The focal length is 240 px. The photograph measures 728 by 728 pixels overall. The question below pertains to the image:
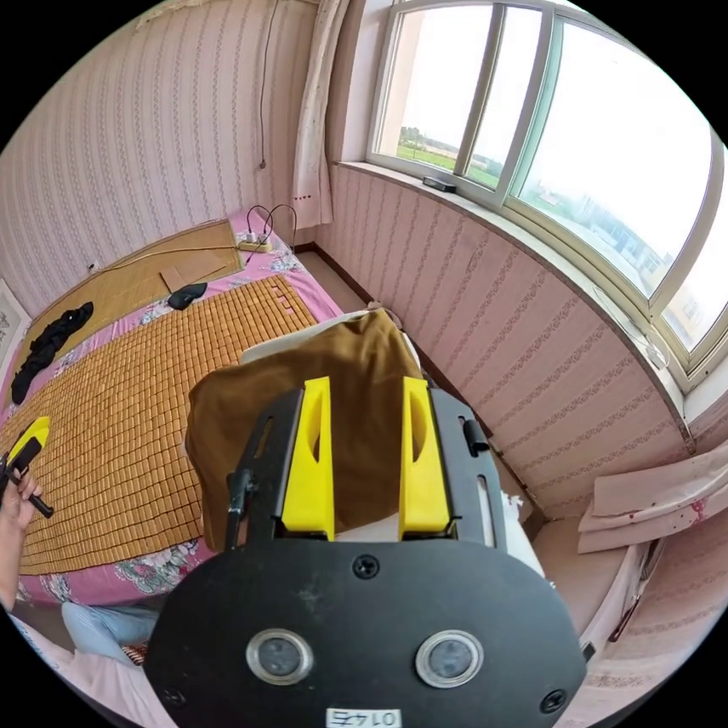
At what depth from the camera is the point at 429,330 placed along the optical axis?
120.5 centimetres

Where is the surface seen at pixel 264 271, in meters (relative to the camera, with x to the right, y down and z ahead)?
(-0.451, -0.420, 0.990)

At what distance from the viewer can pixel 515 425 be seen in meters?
0.906

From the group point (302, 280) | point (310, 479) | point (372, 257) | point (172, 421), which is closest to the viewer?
point (310, 479)

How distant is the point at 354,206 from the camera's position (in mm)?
1344

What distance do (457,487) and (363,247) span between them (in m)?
1.594

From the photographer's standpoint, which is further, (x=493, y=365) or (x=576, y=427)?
(x=493, y=365)

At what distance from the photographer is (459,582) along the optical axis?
0.118 ft

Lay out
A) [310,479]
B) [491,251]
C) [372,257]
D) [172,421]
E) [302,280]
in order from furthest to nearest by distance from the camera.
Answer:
[372,257]
[302,280]
[491,251]
[172,421]
[310,479]

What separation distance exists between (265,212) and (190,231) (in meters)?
0.591

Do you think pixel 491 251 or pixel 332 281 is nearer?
pixel 491 251

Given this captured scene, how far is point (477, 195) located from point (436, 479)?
1170 millimetres

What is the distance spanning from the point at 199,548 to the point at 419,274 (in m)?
1.304

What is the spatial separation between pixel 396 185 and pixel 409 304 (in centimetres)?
62.0

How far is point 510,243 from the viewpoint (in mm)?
657

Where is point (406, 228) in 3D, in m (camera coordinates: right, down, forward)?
(0.205, -0.663, 1.057)

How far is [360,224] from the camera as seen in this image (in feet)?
4.509

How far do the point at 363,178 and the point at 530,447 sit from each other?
164.0 centimetres

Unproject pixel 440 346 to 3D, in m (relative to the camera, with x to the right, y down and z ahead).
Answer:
(0.386, -0.090, 1.163)

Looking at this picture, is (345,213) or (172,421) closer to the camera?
(172,421)

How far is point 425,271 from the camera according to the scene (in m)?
1.071

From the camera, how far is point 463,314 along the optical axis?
38.05 inches

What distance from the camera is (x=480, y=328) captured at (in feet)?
2.986
